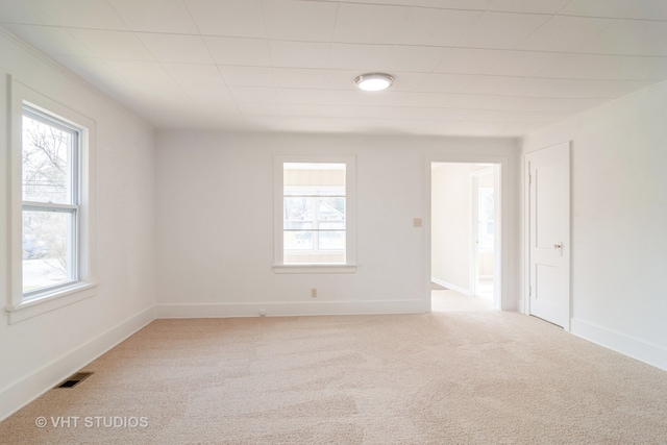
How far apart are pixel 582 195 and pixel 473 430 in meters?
2.87

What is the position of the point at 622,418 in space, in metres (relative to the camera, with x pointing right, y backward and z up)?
(1.82, -2.07, -1.23)

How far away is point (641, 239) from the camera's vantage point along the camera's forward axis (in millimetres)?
2930

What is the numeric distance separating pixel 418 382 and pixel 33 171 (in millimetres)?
3234

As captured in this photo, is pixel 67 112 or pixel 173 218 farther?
pixel 173 218

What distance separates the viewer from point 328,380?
8.36 ft

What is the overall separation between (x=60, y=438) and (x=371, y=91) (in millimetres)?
3199

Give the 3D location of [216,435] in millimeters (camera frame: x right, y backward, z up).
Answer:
(-675, -1902, -1224)

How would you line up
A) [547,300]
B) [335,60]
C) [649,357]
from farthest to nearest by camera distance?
[547,300]
[649,357]
[335,60]

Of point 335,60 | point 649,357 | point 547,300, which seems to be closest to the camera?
point 335,60

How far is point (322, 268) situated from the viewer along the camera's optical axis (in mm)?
4367

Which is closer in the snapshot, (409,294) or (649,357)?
(649,357)

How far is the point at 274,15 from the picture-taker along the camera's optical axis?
72.9 inches

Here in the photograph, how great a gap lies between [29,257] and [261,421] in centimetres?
200

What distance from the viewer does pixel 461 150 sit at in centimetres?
455

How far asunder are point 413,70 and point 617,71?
1569 mm

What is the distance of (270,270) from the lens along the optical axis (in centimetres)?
432

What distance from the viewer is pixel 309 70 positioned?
252 centimetres

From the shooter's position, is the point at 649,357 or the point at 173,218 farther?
the point at 173,218

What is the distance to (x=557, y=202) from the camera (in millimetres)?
3883

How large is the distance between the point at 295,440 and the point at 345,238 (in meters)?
2.81

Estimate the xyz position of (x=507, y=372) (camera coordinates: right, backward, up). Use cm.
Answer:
(141, -269, -122)

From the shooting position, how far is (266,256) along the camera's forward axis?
14.2 ft
